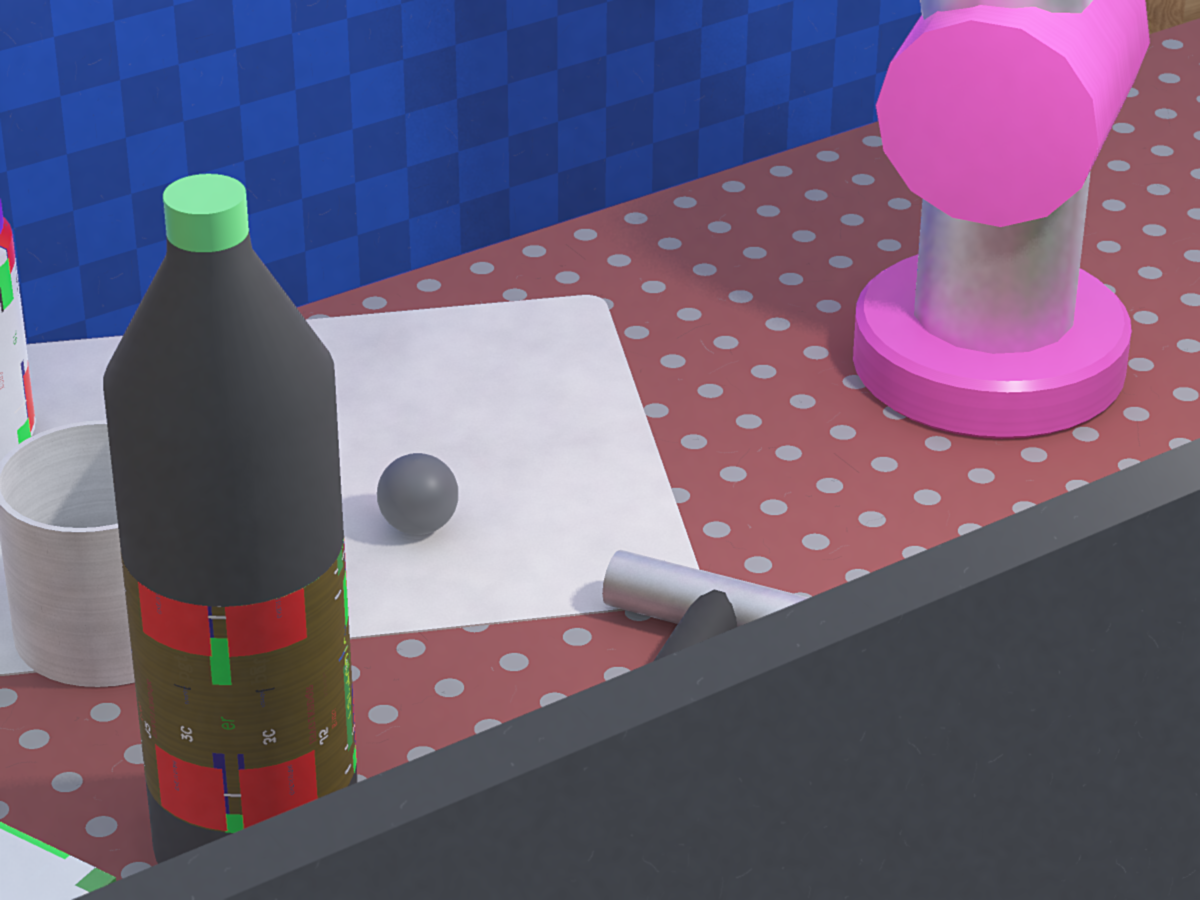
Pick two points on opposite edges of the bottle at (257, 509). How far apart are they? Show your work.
Actual size ≈ 8.6 cm
Edge pixels: (118, 525), (341, 501)
Size in pixels = √((341 - 118)² + (525 - 501)²) = 224 px
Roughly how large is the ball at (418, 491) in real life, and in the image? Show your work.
Actual size ≈ 3.9 cm
Edge pixels: (418, 453), (418, 534)
Size in pixels = 534 - 453 = 81 px
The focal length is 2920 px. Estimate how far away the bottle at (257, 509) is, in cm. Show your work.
Depth = focal length × actual size / size in pixels = 2920 × 8.6 / 224 = 112.1 cm
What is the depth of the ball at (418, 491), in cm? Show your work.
Depth = focal length × actual size / size in pixels = 2920 × 3.9 / 81 = 140.6 cm
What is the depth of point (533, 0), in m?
1.967
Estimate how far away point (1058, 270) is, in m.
1.479
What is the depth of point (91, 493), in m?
1.364
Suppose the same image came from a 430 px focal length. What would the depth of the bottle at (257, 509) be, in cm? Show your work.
Depth = focal length × actual size / size in pixels = 430 × 8.6 / 224 = 16.5 cm
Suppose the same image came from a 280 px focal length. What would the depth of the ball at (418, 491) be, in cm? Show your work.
Depth = focal length × actual size / size in pixels = 280 × 3.9 / 81 = 13.5 cm
